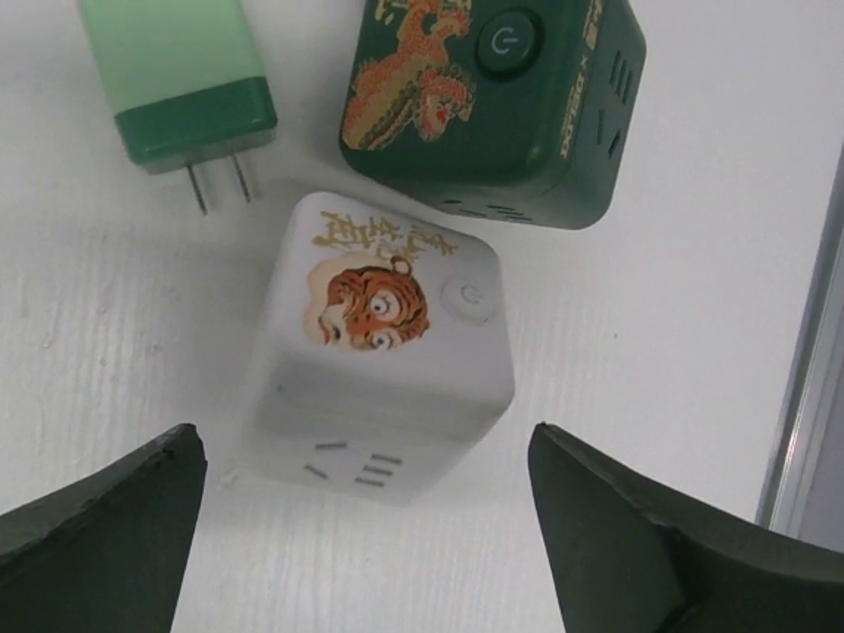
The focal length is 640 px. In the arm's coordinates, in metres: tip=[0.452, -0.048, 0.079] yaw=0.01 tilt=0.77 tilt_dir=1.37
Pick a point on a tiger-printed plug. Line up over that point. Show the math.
Tiger-printed plug: at (379, 375)
Going straight down, the gripper lands at: (368, 436)
Offset right in the image ≈ 0.000 m
Offset up in the image ≈ 0.016 m
Image right, in the arm's axes = (cos(yaw), sin(yaw)) = (cos(0.01), sin(0.01)) = (1.000, 0.010)
Image up, in the arm's axes = (-sin(yaw), cos(yaw)) = (-0.010, 1.000)
Move = offset right × image right + offset up × image up = 0.000 × (1.000, 0.010) + 0.016 × (-0.010, 1.000) = (0.000, 0.016) m
Goal = tip + move = (0.452, -0.048) + (0.000, 0.016) = (0.452, -0.032) m
Length of the move = √(0.000² + 0.016²) = 0.016 m
Lined up before moving (within 0.02 m)? 0.016 < 0.02, so yes
